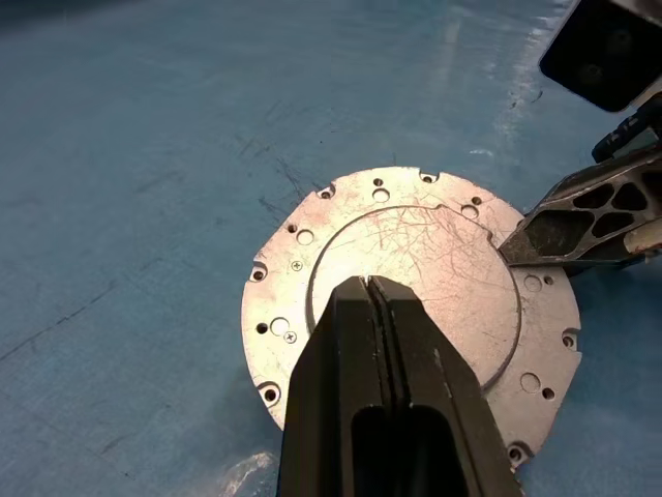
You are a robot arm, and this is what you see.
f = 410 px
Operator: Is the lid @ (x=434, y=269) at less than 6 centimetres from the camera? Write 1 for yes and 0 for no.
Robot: 0
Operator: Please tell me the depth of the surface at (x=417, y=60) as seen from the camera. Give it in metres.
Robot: It's roughly 0.370 metres from the lens.
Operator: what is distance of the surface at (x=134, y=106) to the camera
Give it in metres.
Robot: Approximately 0.292 metres.
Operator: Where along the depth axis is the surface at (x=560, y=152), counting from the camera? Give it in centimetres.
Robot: The camera is 25.9 centimetres from the surface at (x=560, y=152).
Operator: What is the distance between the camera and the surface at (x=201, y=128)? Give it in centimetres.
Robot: Depth: 27.1 centimetres.
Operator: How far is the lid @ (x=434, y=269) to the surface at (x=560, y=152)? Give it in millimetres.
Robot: 201 millimetres or so.
